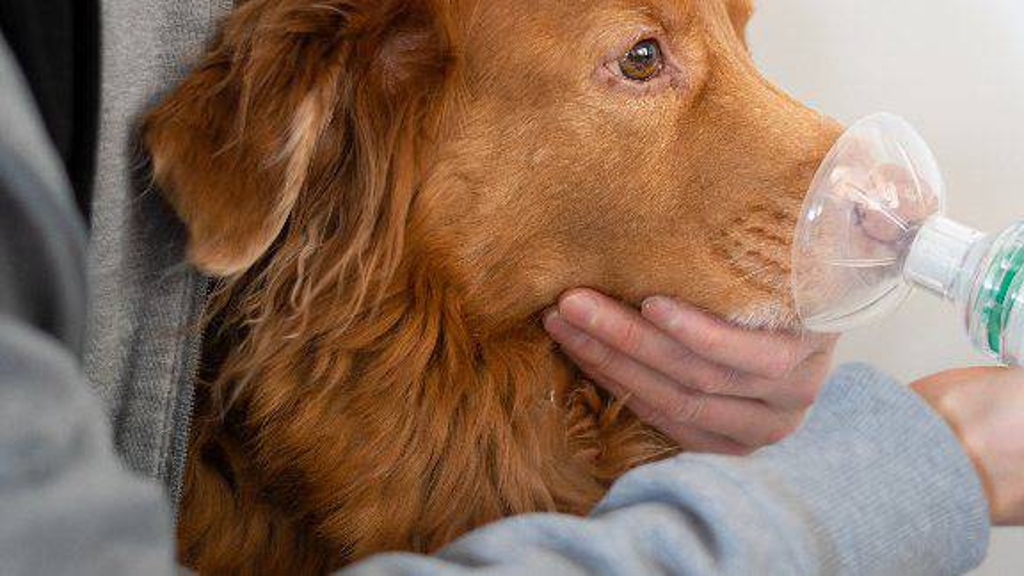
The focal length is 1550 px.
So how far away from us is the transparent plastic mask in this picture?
21.2 inches
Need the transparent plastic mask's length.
3.1 inches
